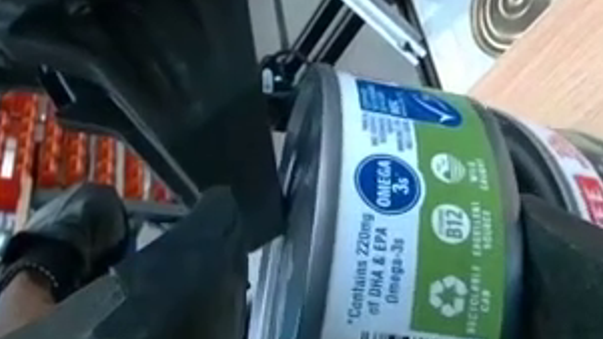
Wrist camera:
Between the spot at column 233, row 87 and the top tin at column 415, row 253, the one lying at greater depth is the spot at column 233, row 87.
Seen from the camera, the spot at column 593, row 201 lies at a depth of 13 centimeters.
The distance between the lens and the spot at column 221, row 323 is 9 centimeters.
